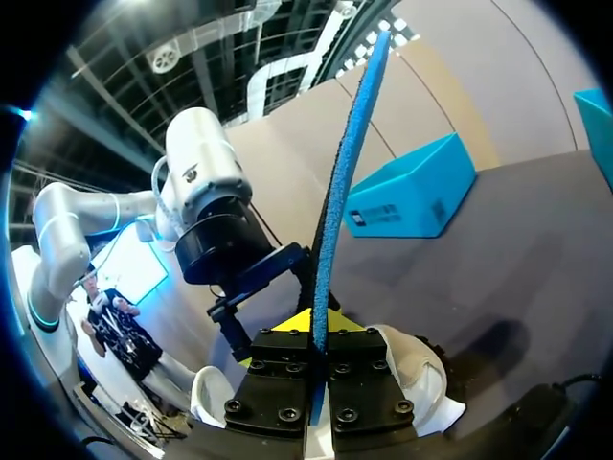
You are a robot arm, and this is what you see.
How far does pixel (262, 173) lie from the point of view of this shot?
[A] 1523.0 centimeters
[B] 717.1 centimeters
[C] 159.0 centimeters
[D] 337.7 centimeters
C
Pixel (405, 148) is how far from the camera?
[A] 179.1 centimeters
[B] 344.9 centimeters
A
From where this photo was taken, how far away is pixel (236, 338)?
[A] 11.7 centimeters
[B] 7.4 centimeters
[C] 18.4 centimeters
C
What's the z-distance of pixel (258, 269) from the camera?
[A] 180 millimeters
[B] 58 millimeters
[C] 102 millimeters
A
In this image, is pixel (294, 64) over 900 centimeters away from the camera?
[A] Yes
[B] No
B
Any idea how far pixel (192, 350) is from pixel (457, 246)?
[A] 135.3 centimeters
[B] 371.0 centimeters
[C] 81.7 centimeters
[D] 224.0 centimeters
D
